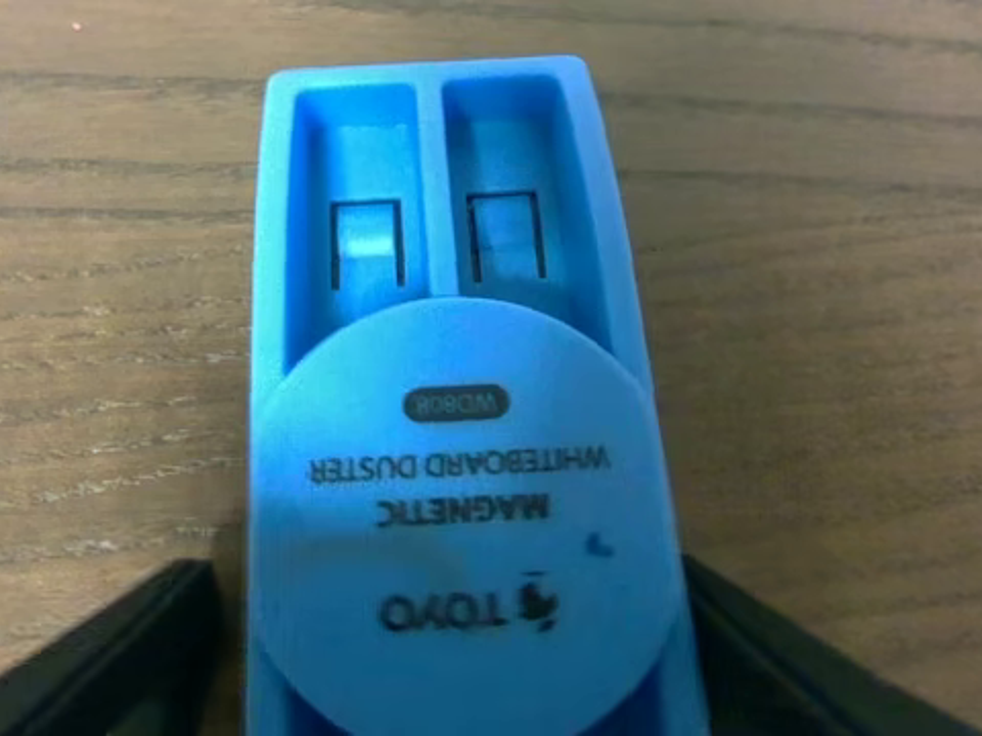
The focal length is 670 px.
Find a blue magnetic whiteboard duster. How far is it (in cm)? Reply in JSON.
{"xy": [467, 606], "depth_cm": 7.1}
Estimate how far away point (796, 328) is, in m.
0.114
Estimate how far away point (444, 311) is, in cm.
8.3
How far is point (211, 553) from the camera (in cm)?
10.3
